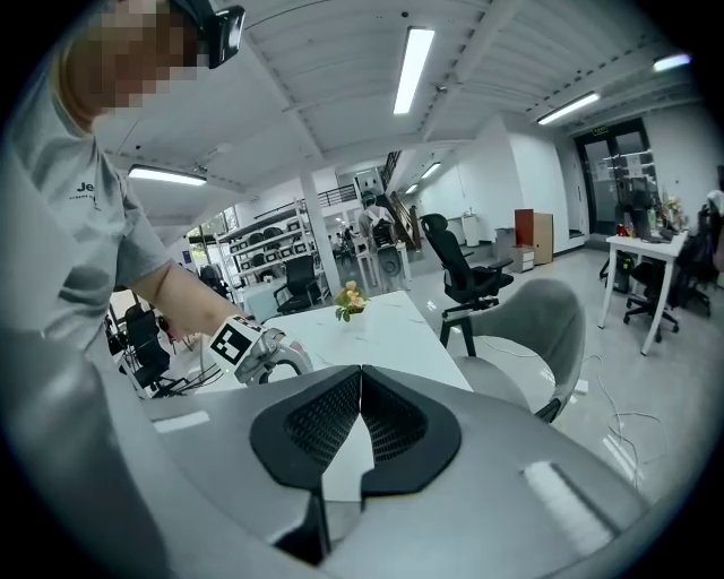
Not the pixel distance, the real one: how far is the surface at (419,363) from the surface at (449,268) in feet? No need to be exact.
~4 ft
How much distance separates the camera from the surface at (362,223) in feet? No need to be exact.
~8 ft
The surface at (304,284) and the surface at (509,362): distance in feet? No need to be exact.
~8 ft
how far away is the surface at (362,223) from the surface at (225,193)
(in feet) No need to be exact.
~11 ft
